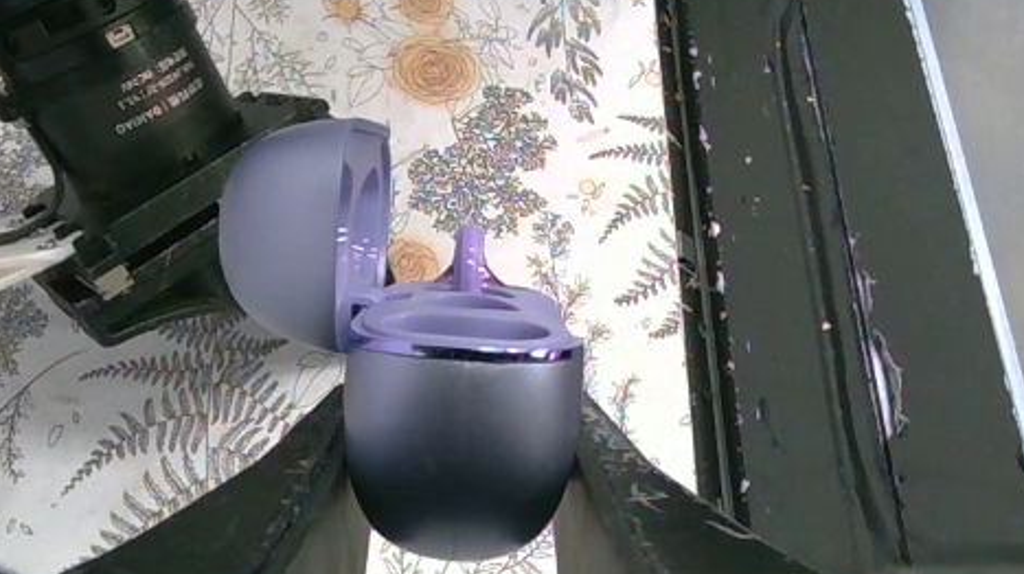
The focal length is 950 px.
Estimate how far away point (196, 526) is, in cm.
8.9
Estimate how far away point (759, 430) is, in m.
0.37
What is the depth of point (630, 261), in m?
0.40
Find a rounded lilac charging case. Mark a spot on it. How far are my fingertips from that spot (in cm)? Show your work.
Where the fingertips would meet: at (462, 411), depth ≈ 14.9 cm
Rounded lilac charging case: at (461, 349), depth ≈ 9.7 cm
Ahead = object depth - fingertip depth = 9.7 - 14.9 = -5.2 cm
Right of the fingertips ≈ 0.1 cm
Down from the fingertips ≈ -1.3 cm
Straight-line distance = √(ahead² + right² + down²) = √((-5.2)² + 0.1² + (-1.3)²) = 5.4 cm
